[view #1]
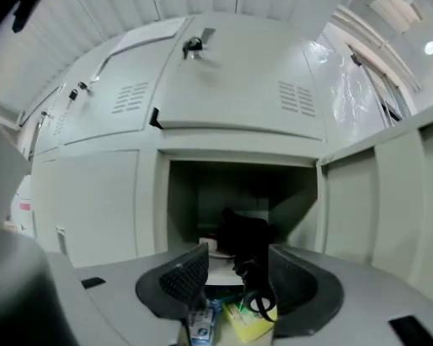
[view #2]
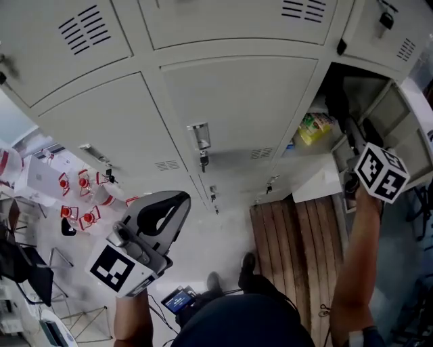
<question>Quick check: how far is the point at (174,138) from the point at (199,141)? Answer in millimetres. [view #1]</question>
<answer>about 38 millimeters</answer>
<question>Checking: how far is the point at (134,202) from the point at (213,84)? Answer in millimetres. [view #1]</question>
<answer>about 218 millimeters</answer>
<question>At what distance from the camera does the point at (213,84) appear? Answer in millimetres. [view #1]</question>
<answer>about 184 millimeters</answer>
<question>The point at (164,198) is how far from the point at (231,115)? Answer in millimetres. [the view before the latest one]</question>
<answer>about 161 millimeters</answer>
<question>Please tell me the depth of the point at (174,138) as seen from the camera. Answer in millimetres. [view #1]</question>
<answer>about 184 millimeters</answer>
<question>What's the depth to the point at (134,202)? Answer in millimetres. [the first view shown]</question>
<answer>about 174 millimeters</answer>
